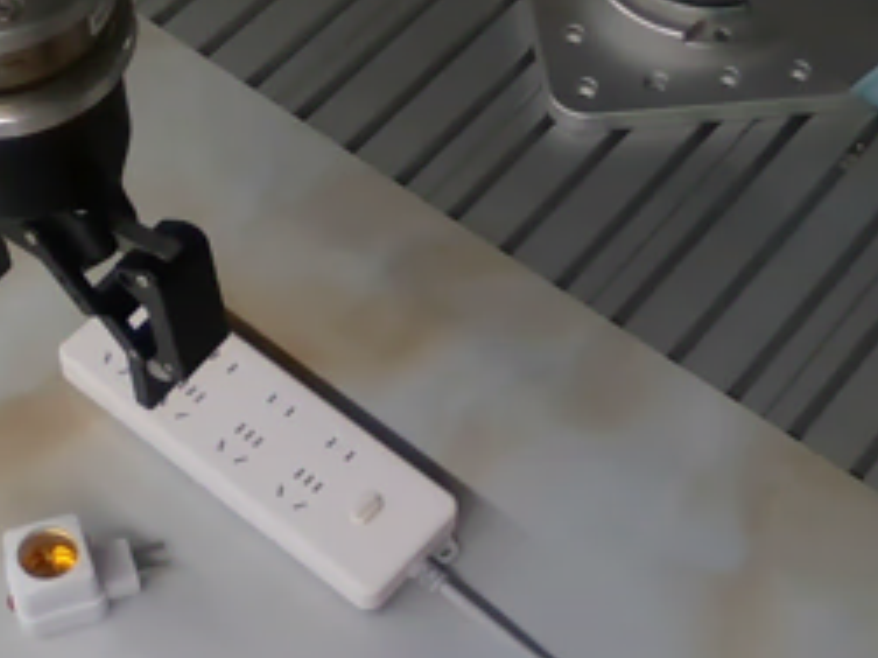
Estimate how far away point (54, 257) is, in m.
0.563
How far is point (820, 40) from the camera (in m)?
0.907
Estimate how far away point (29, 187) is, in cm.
52.1
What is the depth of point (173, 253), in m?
0.542
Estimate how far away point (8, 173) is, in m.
0.514
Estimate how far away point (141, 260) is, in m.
0.537
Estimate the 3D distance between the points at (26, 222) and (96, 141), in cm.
5.0
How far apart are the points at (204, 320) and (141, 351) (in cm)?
2.6
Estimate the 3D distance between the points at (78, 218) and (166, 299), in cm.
4.0
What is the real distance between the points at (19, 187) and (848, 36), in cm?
54.6
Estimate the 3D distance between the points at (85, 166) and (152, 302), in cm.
5.2
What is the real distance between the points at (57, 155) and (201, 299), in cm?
7.7
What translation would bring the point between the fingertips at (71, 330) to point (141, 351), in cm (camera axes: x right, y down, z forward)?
3.7, 1.3, -6.0
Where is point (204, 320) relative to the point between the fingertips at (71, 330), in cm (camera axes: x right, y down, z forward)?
6.0, 0.2, -6.5
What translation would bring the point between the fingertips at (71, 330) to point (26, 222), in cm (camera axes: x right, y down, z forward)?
0.1, -2.9, -9.0
